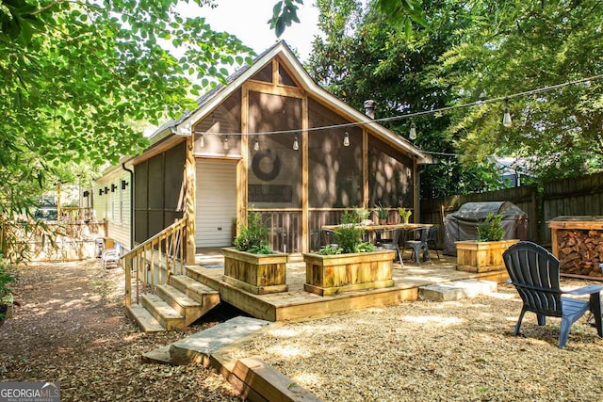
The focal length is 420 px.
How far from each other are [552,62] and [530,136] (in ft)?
5.52

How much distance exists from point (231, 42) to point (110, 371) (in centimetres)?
416

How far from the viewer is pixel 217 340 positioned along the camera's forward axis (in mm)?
4449

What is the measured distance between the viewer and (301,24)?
263 centimetres

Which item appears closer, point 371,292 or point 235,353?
point 235,353

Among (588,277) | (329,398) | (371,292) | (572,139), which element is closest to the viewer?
(329,398)

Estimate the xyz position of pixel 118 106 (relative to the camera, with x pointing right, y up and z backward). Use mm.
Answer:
(-2416, 1242, -5516)

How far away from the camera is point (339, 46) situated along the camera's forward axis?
1677cm

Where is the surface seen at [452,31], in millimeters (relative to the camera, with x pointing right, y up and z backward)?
(4782, 5363, -13227)

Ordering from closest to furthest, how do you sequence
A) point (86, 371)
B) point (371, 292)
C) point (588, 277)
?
point (86, 371), point (371, 292), point (588, 277)

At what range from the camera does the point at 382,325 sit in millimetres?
4785

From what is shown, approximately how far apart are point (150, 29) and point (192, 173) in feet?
11.2

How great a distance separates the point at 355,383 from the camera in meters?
3.12

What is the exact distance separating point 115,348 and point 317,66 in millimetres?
15141

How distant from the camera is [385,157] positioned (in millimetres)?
10609

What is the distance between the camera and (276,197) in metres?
9.00

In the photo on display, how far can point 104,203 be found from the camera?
20.1m

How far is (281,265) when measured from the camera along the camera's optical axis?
5.77 meters

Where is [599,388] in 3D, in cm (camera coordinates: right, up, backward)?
(210, -132, -294)

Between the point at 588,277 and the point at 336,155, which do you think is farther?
the point at 336,155

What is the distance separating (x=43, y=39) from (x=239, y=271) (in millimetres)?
3842

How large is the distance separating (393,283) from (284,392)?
3.65m

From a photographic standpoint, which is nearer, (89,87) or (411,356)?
(411,356)
